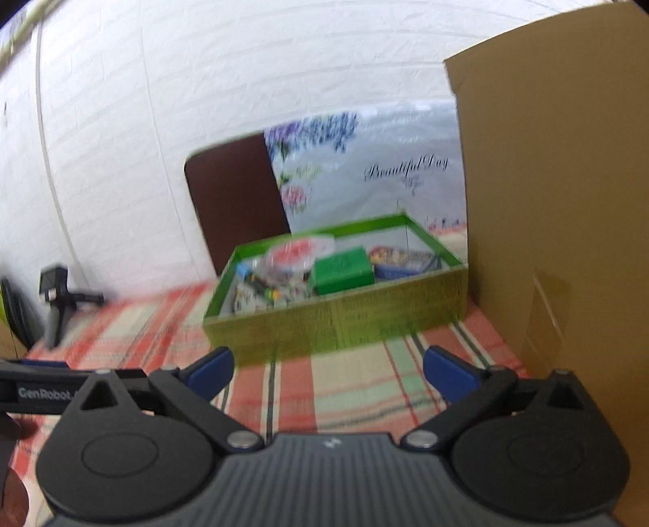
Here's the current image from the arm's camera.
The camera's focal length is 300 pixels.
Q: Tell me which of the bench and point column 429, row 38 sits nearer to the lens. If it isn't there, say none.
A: none
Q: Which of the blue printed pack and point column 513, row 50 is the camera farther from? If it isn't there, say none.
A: the blue printed pack
